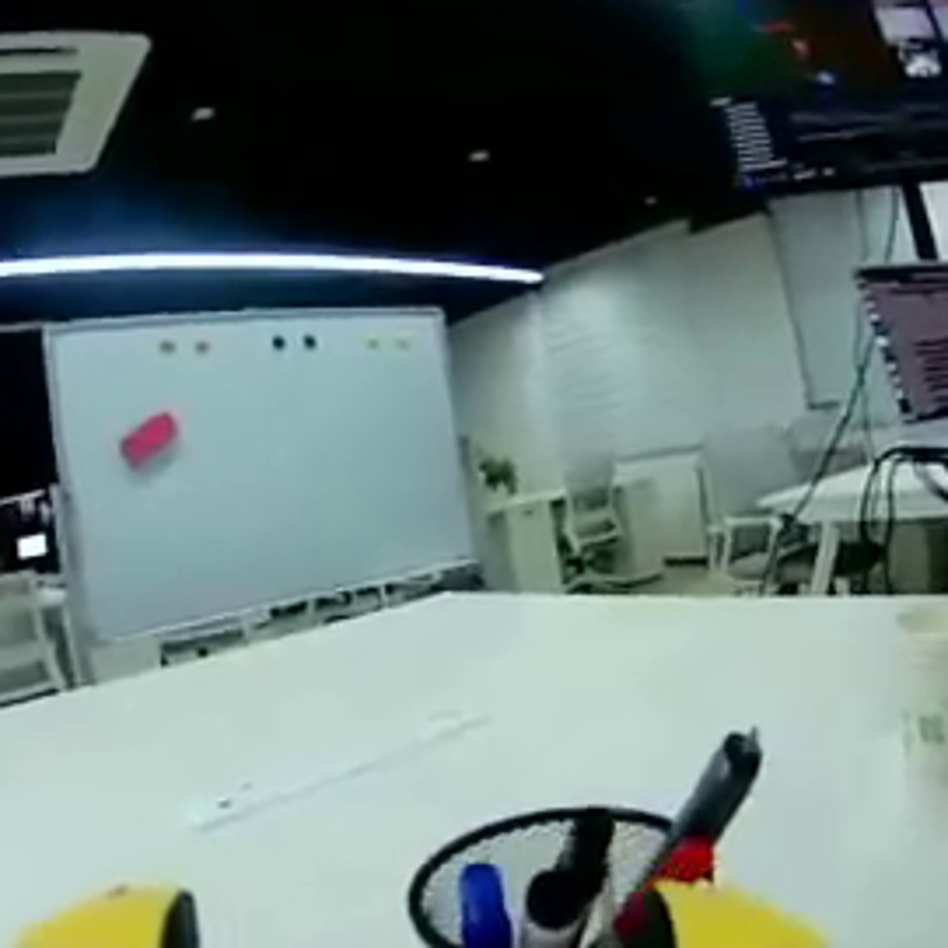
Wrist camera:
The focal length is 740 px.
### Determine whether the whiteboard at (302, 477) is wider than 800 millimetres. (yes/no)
No.

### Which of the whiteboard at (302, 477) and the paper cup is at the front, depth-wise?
The paper cup.

